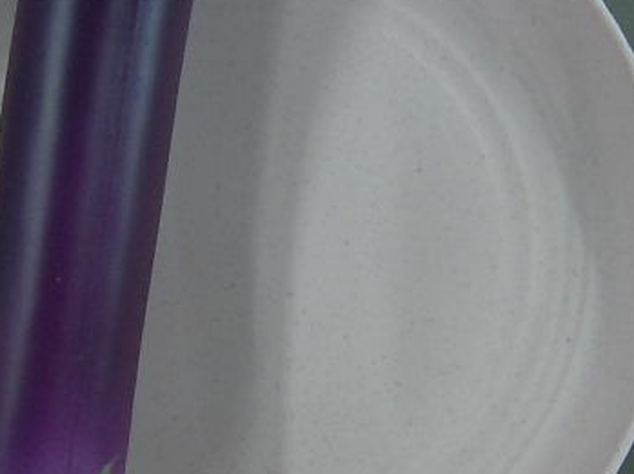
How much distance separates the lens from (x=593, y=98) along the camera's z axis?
0.234m

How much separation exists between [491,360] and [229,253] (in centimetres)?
8.0

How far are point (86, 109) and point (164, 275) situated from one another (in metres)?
0.064

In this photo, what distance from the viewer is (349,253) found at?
242 mm

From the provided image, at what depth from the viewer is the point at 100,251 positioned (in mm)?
188

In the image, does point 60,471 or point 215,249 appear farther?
point 215,249

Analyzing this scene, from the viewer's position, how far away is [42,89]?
18.9 centimetres

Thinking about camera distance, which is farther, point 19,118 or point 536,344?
point 536,344

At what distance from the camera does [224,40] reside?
0.823 feet

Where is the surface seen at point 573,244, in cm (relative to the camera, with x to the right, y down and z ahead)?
(7.2, 0.2, 23.8)

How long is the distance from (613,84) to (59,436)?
0.167 m

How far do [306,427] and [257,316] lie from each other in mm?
34

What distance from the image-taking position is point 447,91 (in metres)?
0.249

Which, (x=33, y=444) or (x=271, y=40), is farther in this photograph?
(x=271, y=40)

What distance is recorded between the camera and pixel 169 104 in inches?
8.06

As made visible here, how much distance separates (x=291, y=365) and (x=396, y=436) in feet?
0.116

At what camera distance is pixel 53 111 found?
0.616ft

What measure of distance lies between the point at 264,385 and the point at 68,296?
7.1 cm

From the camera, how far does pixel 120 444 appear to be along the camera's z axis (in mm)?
189

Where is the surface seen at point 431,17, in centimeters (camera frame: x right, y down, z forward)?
(3.4, -6.4, 25.0)

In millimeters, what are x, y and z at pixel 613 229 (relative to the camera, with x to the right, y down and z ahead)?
(81, -2, 232)
